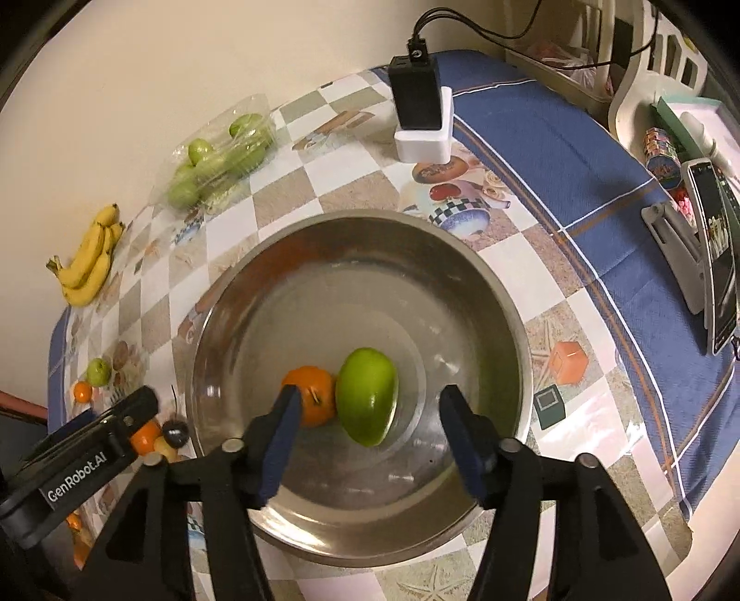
Question: Compute the norm of the vector from the surface at (x=264, y=252) to the surface at (x=343, y=309).
Answer: Roughly 7.6 cm.

Question: Seen from the camera, which is farther off, the surface at (x=250, y=163) or the surface at (x=343, y=309)?
Answer: the surface at (x=250, y=163)

Question: Depth-wise, which is further back, the surface at (x=267, y=444) or the surface at (x=264, y=252)?
Answer: It would be the surface at (x=264, y=252).

